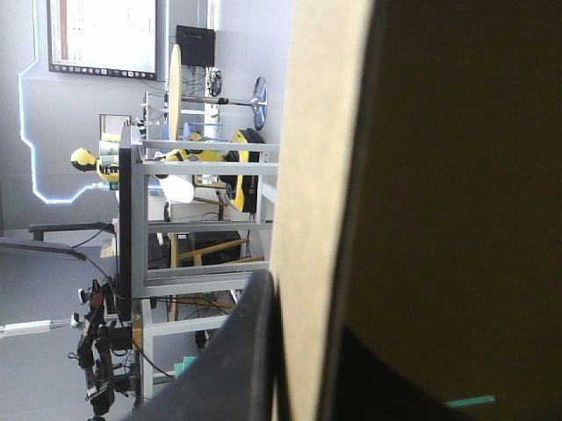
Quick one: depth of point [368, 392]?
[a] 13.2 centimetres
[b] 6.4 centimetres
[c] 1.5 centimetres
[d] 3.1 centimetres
b

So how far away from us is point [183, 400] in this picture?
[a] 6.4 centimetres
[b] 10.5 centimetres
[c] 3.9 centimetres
a

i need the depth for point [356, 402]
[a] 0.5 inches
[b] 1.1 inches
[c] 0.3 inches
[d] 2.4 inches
d

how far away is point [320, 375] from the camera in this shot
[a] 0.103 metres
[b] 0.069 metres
b

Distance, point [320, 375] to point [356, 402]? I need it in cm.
0.9 centimetres.

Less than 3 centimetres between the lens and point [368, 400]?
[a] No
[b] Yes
a

